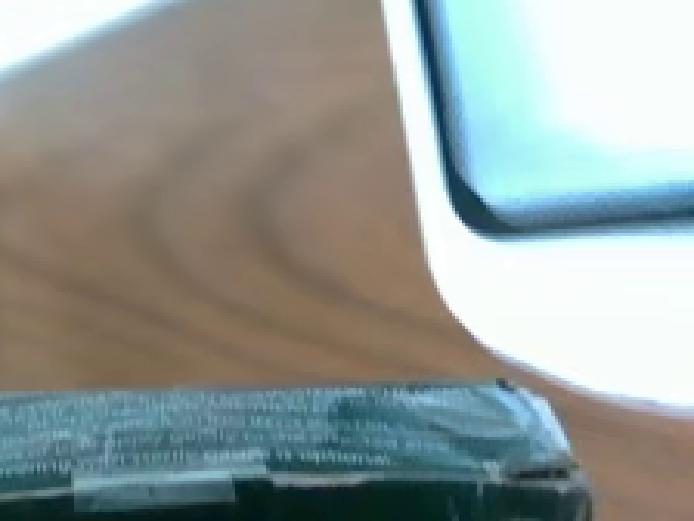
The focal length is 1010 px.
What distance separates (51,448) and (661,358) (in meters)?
0.113

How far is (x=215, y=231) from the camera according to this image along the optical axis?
0.378 meters

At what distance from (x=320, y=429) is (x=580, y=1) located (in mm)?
108

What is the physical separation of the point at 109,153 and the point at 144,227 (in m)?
0.058

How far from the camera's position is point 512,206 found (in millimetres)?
186

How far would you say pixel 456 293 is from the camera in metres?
0.199

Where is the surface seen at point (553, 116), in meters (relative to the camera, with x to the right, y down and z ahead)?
(0.033, -0.024, 0.177)

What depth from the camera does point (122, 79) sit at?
460mm

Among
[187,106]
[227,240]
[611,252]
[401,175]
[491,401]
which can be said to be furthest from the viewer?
[187,106]

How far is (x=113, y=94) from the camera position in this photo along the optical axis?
467 mm

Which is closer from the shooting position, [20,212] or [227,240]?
[227,240]

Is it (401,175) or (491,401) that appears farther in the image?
(401,175)

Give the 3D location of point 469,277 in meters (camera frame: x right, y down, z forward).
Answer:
(0.022, 0.003, 0.196)

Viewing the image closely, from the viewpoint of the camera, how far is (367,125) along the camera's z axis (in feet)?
1.055

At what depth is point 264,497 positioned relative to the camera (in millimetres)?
75

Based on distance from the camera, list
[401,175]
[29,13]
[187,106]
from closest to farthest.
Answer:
[401,175] < [187,106] < [29,13]

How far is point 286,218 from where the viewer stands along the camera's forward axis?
34.7cm

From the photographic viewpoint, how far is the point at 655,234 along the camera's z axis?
0.543 ft

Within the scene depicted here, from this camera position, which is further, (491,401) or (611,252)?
(611,252)

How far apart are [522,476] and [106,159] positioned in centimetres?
40.4

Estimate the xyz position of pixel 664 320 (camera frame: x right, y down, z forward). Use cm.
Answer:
(4.7, 0.9, 16.4)
